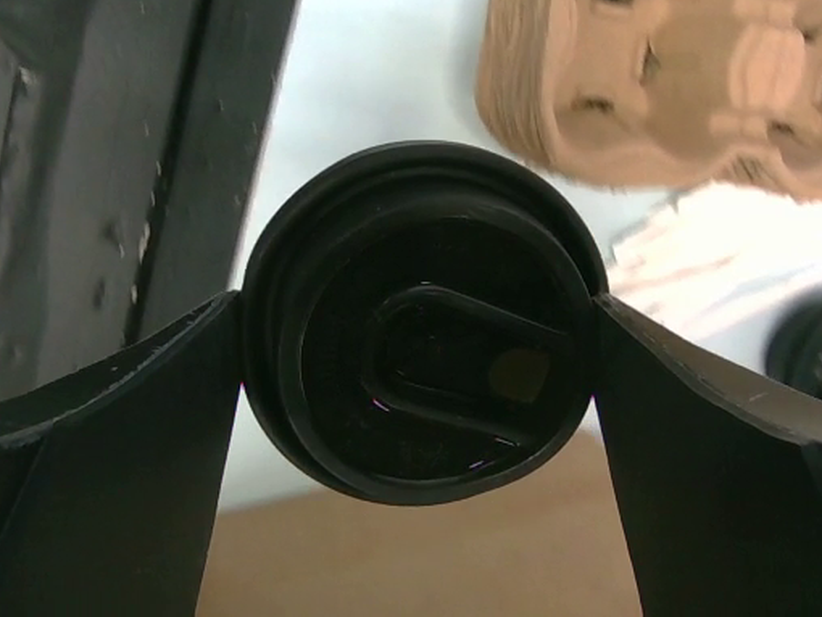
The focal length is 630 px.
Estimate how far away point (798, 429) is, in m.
0.07
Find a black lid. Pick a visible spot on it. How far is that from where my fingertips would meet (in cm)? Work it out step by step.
Where the fingertips would meet: at (416, 306), depth ≈ 14.9 cm
Black lid: at (419, 290), depth ≈ 12.9 cm
Ahead = object depth - fingertip depth = 12.9 - 14.9 = -2.0 cm
Right of the fingertips ≈ 0.1 cm
Down from the fingertips ≈ -0.5 cm
Total distance = √(ahead² + right² + down²) = √((-2.0)² + 0.1² + (-0.5)²) = 2.1 cm
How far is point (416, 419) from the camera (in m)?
0.14
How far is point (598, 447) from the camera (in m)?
0.38
